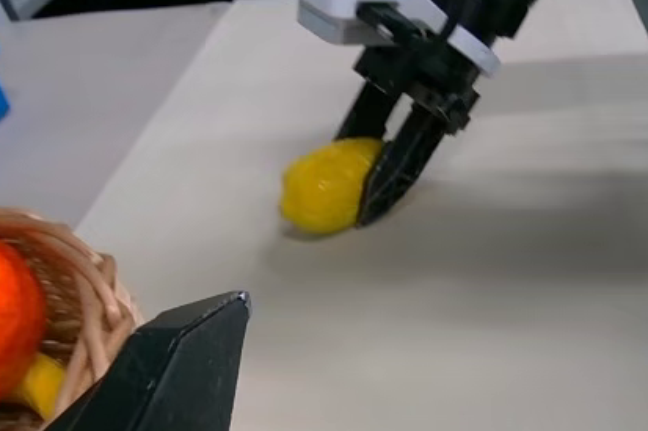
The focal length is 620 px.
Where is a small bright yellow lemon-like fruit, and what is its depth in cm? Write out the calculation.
Location: (324, 182)
Edges: (308, 230), (340, 140)
Apparent size = √((340 - 308)² + (230 - 140)²) = 96 px
Actual size ≈ 5.5 cm
Depth = focal length · actual size / apparent size = 620 · 5.5 / 96 = 35.5 cm
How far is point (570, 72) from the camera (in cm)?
46.2
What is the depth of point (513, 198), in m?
0.367
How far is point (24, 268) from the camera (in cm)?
23.5
